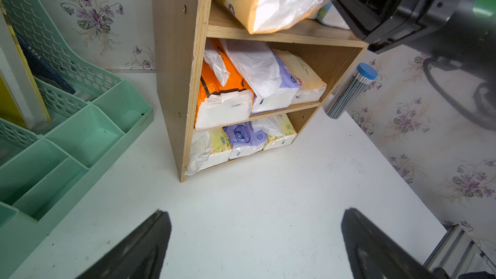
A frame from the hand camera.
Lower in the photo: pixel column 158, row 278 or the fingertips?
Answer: Pixel column 158, row 278 is lower in the photo.
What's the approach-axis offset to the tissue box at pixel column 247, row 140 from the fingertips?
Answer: 29.5 cm more.
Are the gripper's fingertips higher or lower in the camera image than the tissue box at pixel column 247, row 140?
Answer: The gripper's fingertips are lower in the camera image.
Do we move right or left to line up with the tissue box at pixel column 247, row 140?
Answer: Left for the tissue box at pixel column 247, row 140.
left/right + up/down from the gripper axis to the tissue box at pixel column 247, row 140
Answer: Shift 2.4 cm left and 15.8 cm down.
